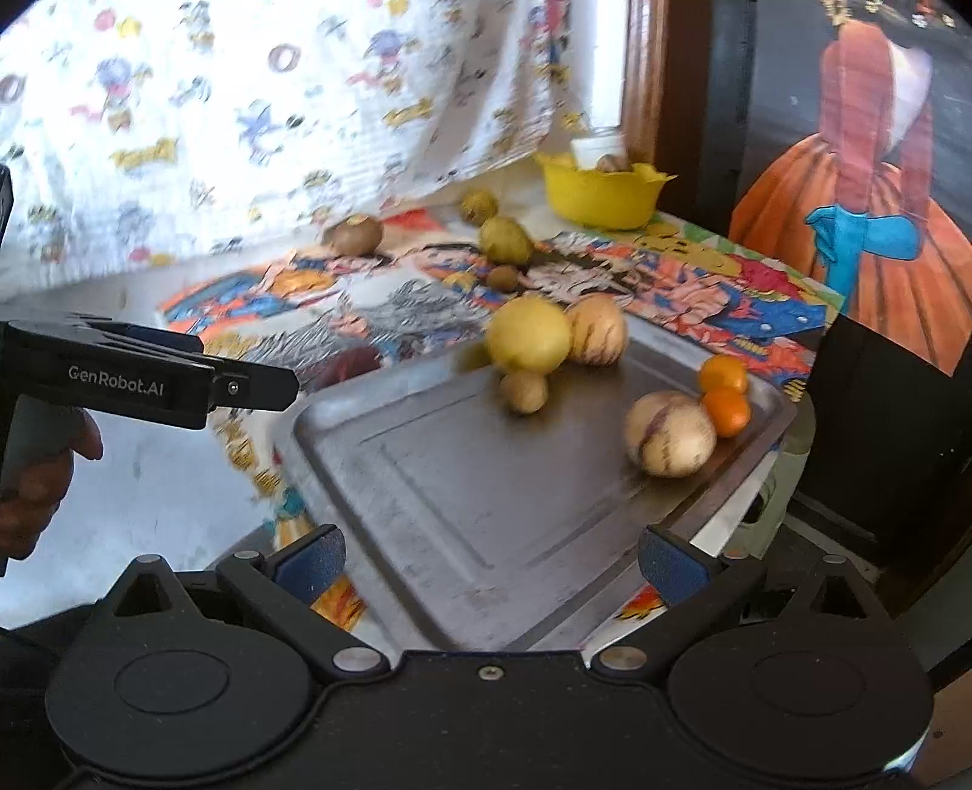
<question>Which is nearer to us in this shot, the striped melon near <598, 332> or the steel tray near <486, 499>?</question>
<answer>the steel tray</answer>
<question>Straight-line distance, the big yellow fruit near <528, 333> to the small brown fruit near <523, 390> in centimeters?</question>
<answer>approximately 3.8 cm</answer>
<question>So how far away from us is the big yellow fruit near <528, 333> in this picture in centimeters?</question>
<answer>approximately 28.0 cm</answer>
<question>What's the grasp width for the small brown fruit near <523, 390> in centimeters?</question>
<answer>approximately 3.1 cm</answer>
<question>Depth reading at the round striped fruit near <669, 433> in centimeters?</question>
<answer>approximately 21.5 cm</answer>
